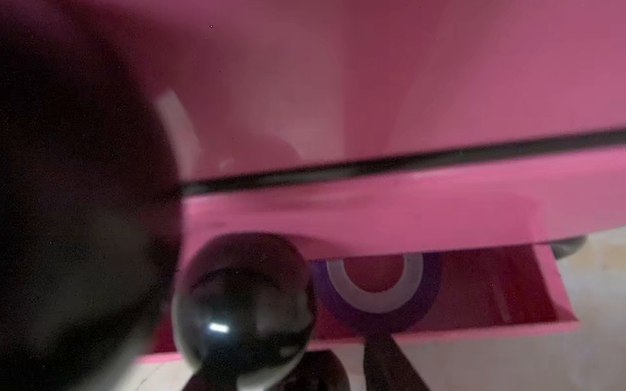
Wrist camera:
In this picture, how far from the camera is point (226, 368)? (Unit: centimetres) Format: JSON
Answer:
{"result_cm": 6.9}
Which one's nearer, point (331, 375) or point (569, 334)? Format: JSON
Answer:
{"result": "point (331, 375)"}
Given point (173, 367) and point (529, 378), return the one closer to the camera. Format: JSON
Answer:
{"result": "point (529, 378)"}
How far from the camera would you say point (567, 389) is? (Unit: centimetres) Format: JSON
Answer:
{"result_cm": 14.2}
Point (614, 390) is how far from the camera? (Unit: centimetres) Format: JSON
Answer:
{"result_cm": 14.0}
